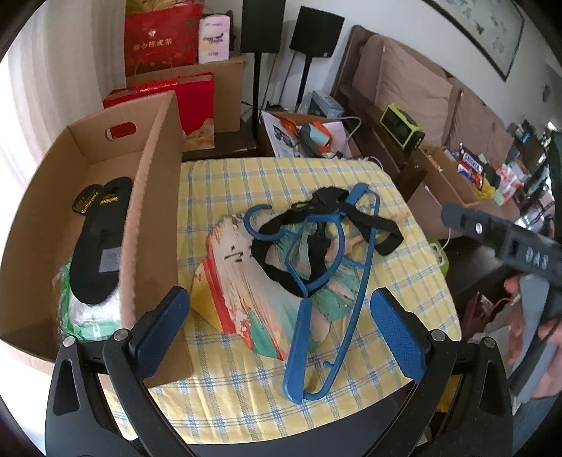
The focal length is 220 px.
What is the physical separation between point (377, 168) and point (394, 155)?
0.679 ft

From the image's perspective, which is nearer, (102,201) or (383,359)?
(383,359)

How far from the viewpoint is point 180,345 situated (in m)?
0.168

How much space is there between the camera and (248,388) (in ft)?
0.555

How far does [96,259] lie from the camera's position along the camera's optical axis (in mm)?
194

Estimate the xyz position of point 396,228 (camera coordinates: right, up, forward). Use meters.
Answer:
(0.183, -0.003, 0.305)

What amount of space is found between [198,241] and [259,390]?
188mm

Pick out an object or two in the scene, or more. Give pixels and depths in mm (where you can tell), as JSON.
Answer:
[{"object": "blue plastic clothes hanger", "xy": [299, 345]}, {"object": "colourful painted paper fan", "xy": [239, 281], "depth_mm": 236}, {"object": "black webbing strap", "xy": [383, 229], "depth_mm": 296}, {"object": "open brown cardboard box", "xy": [148, 211], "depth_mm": 160}]

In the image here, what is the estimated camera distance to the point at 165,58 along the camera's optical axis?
0.415 m

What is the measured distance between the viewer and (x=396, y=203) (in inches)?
14.21

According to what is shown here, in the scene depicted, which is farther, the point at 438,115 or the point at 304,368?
the point at 438,115

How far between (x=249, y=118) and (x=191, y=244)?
2.851ft

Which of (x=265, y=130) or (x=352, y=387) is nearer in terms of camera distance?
(x=352, y=387)

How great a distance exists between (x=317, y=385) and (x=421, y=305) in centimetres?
18.7

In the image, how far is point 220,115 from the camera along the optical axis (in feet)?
2.082

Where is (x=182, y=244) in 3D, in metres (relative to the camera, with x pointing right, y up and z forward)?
(-0.121, -0.023, 0.253)

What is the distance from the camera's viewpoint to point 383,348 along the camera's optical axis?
21.0 centimetres

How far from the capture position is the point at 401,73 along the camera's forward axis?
646 mm
